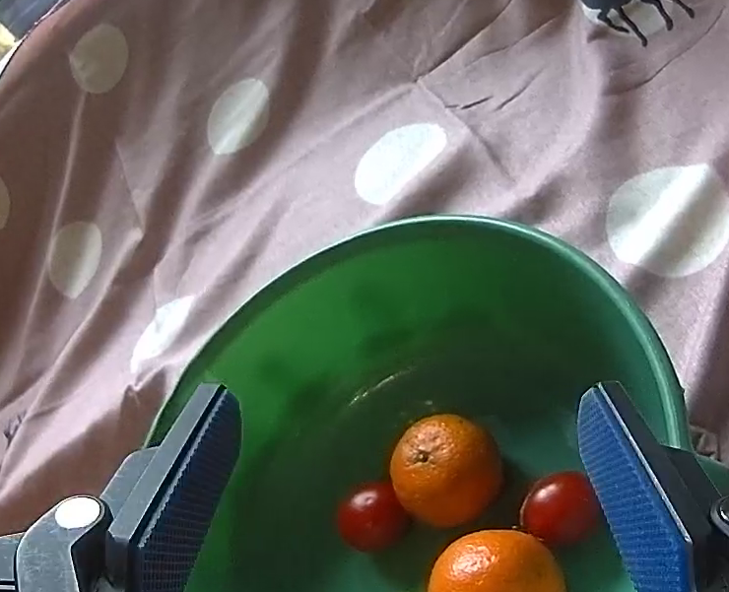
How far back from the lens is the point at (414, 182)? Reply in plain English.
Looks like 35.5 centimeters.
is the point at (621, 278) nearer to camera compared to the point at (514, 526)
Write 1 for yes and 0 for no.
0
Compare the depth of the point at (720, 415) and the point at (309, 547); which is closer to the camera? Reply in plain English.
It's the point at (720, 415).
What's the camera's distance to the point at (495, 142)? Reply in plain English.
Depth: 34.9 centimeters.
